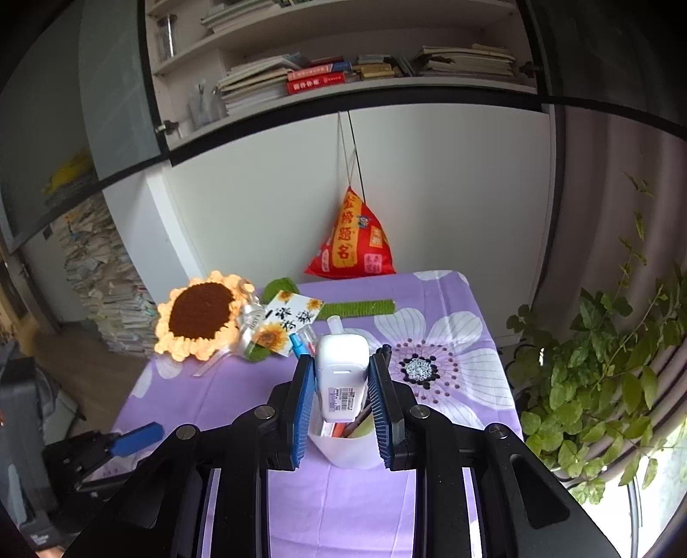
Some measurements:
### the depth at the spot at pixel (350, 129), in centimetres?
Around 50.1 centimetres.

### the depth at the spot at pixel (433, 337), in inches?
Around 13.4 inches.

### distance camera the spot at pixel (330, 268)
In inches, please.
Around 22.0 inches.

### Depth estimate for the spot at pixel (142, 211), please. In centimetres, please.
Around 57.0 centimetres.

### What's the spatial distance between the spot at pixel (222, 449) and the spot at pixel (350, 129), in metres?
Around 0.600 metres.

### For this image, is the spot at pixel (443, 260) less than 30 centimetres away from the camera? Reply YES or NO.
NO.

